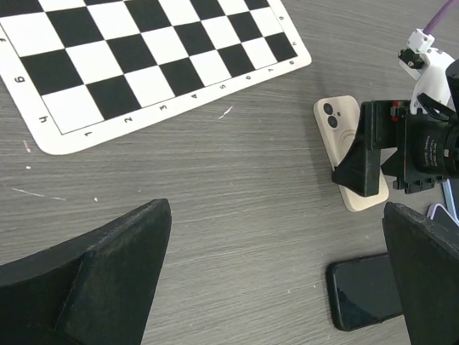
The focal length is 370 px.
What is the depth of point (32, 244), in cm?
27.9
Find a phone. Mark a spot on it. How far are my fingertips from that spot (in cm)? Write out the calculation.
Where the fingertips would meet: pixel (274, 208), depth: about 14.9 cm
Phone: pixel (365, 304), depth: about 42.5 cm
Ahead = object depth - fingertip depth = 42.5 - 14.9 = 27.6 cm
Right of the fingertips: about 10.0 cm
Down from the fingertips: about 14.6 cm
Distance = sqrt(ahead^2 + right^2 + down^2) = sqrt(27.6^2 + 10.0^2 + 14.6^2) = 32.8 cm
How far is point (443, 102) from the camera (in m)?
0.385
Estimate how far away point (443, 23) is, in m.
0.737
